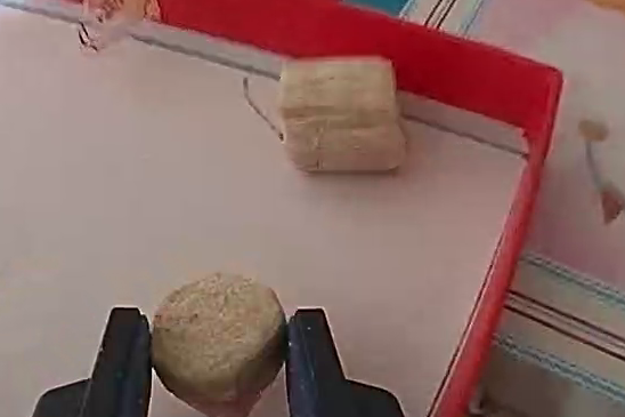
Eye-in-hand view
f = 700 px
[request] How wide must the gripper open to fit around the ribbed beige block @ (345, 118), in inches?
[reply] Around 1.1 in across.
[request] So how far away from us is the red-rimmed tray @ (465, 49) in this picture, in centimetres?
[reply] That's 14.5 cm.
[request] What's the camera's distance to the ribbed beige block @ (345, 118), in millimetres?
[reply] Close to 148 mm.
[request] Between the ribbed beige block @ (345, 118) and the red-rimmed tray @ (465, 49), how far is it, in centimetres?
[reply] It's about 3.1 cm.
